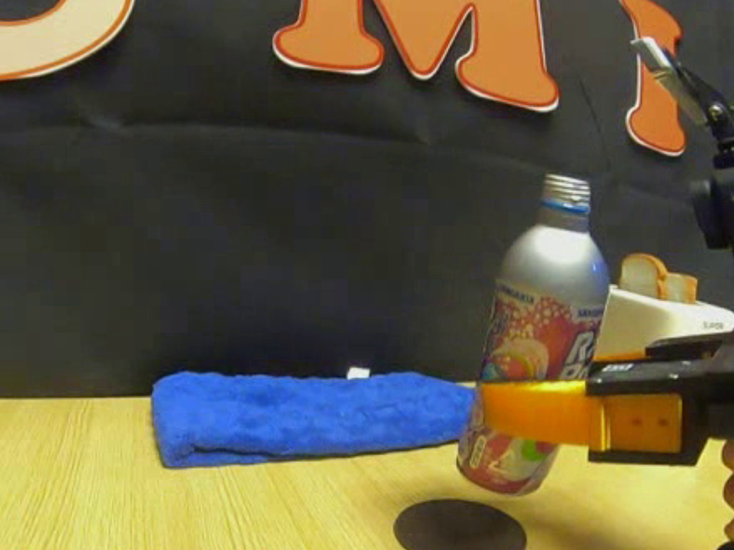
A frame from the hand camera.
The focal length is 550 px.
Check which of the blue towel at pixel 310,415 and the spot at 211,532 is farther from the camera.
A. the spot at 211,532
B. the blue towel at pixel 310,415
B
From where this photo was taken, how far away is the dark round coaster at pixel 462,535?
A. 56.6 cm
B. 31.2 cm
B
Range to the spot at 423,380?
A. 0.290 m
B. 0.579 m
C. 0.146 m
B
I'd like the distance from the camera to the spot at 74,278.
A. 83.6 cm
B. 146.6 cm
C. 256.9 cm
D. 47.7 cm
D
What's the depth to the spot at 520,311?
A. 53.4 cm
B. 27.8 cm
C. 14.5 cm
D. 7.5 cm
B
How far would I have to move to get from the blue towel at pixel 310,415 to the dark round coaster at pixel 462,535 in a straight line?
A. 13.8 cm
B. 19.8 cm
B
